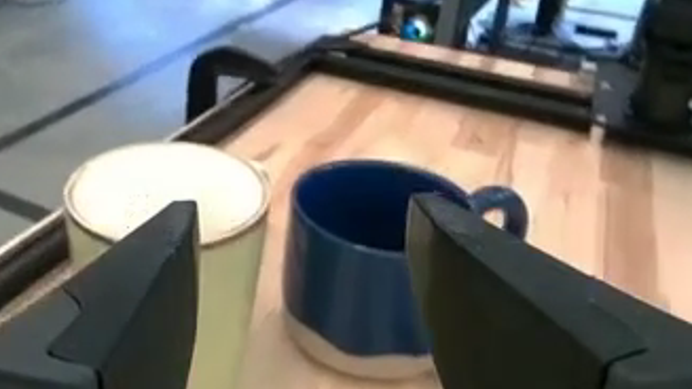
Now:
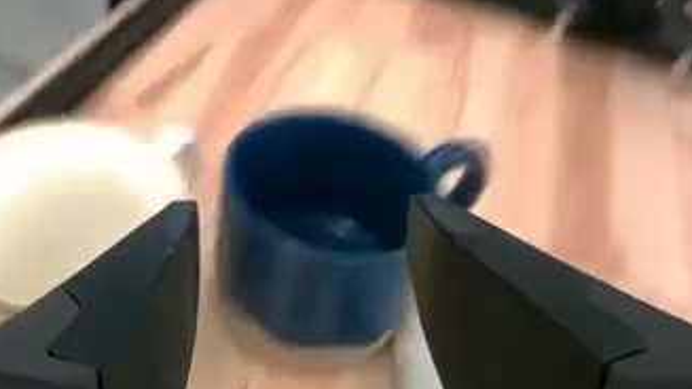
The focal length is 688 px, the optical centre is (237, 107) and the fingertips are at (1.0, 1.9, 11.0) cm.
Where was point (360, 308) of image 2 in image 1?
[409, 325]
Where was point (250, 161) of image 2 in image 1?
[312, 196]
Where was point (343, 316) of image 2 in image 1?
[396, 331]
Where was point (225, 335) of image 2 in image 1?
[295, 349]
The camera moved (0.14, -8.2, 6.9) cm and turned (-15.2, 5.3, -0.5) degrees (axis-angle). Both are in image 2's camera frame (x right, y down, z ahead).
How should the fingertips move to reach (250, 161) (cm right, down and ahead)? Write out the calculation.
Same point in image 1: (312, 196)
Lens distortion: small
With the camera's turn undone = (312, 196) rotated by (15.2, -5.3, 0.5) degrees = (248, 13)
Disparity in y = 13 - 161 = -148 px
Pixels from centre = 13 - 107 = -94 px
Depth = (focal length * move down - pixels from centre * move ahead) / disparity = (688 * (-8.2) - (-94) * 6.9) / (-148) = (-5641.6 - (-648.6)) / (-148) = -4993 / (-148) = 33.7 cm
Right of the camera = (x - centre x) * depth / focal length = (250 - 237) * 33.7 / 688 = 0.6 cm
Down from the camera = (y - centre y) * depth / focal length = (161 - 107) * 33.7 / 688 = 2.6 cm
From the fingertips = (right, down, depth) - fingertips = (0.6, 2.6, 33.7) - (1.0, 1.9, 11.0) = (-0.4, 0.7, 22.7) cm
Between the fingers? no
